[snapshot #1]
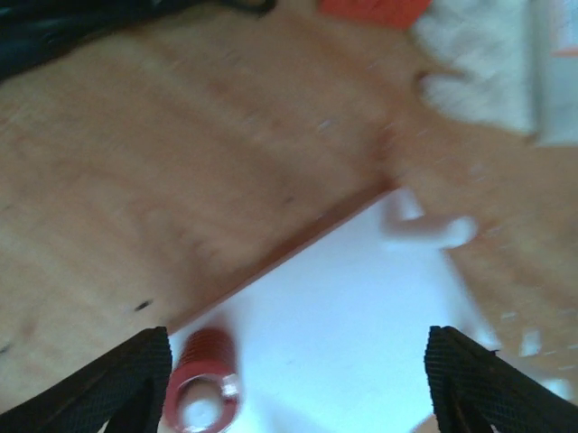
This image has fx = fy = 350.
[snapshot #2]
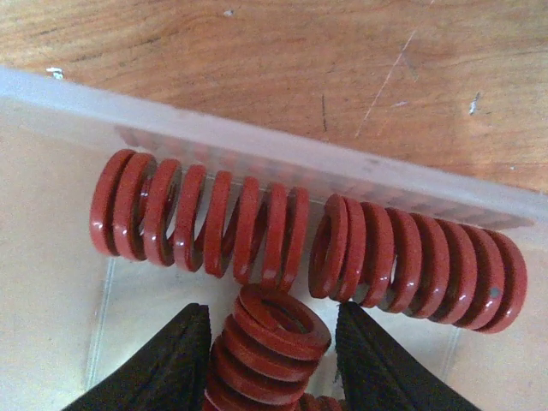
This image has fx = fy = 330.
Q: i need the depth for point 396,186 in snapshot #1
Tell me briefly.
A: Around 0.219 meters.
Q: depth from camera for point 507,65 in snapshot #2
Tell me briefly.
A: Depth: 0.108 meters.
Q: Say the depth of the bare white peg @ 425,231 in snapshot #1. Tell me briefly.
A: About 0.158 meters from the camera.
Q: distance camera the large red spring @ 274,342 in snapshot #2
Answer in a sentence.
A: The camera is 0.078 meters from the large red spring @ 274,342 in snapshot #2.
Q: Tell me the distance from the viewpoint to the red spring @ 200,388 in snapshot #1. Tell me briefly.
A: Maybe 0.133 meters.
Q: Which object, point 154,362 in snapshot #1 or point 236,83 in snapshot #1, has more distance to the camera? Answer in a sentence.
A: That would be point 236,83 in snapshot #1.
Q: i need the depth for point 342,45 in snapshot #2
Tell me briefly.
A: 0.106 meters or so.
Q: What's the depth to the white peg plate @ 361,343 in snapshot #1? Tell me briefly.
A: About 0.200 meters.
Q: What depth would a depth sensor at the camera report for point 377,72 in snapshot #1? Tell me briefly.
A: Somewhere near 0.220 meters.
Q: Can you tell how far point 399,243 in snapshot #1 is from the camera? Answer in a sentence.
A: Its depth is about 0.193 meters.
